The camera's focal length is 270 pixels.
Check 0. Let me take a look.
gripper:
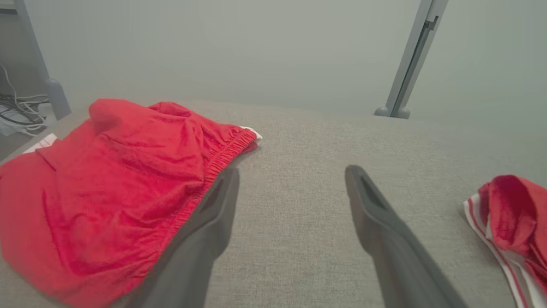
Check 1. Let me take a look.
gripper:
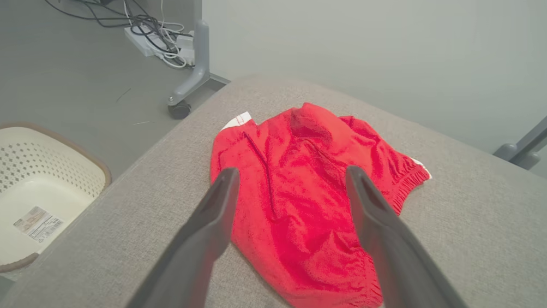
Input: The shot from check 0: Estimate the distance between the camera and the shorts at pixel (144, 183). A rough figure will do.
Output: 244 mm.
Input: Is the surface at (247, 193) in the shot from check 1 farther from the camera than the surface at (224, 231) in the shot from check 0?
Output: Yes.
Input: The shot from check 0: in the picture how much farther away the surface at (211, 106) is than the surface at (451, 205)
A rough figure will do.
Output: 177 mm.
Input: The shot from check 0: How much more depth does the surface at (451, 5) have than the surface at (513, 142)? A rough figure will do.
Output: 215 mm.
